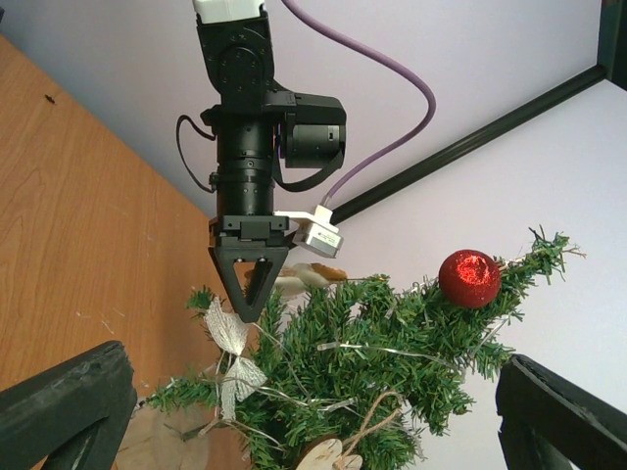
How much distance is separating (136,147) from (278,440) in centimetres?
64.8

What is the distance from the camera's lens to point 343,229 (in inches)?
39.44

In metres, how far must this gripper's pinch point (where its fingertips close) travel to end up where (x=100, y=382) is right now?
0.05

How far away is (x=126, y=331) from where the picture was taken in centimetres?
49.4

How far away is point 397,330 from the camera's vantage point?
0.34m

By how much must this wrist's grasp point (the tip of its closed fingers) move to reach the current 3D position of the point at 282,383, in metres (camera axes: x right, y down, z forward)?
(-0.030, 0.108, 0.262)

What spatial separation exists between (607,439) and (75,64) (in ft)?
2.58

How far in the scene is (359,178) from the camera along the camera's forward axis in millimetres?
967

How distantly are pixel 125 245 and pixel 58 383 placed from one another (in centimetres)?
55.2

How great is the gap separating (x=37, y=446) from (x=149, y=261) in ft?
1.89

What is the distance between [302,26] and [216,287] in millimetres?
506

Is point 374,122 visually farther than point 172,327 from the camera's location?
Yes

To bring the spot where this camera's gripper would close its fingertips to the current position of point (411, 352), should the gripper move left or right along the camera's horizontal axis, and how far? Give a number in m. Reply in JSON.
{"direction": "right", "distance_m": 0.082}

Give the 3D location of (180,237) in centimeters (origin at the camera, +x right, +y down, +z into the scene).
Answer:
(-24.9, 0.8, 72.2)

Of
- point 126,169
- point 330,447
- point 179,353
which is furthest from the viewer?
point 126,169

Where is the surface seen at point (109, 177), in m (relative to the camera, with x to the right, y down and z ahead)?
(-0.327, -0.089, 0.610)

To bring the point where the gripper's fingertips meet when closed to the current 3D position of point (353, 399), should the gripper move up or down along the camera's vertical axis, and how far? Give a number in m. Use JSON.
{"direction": "down", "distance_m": 0.108}

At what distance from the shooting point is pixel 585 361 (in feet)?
2.02

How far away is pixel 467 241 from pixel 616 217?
26.5cm

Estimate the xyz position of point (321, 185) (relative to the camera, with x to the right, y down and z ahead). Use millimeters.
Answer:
(22, -118, 952)

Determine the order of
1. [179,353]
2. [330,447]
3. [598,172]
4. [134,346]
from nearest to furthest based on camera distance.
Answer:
[330,447]
[134,346]
[179,353]
[598,172]

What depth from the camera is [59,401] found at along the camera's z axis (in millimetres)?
70

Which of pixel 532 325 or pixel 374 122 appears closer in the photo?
pixel 532 325

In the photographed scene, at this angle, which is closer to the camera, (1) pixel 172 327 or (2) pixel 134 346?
(2) pixel 134 346

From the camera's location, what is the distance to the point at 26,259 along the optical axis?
0.41 m

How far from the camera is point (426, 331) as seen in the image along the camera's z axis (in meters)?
0.34

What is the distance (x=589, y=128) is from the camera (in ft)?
2.73
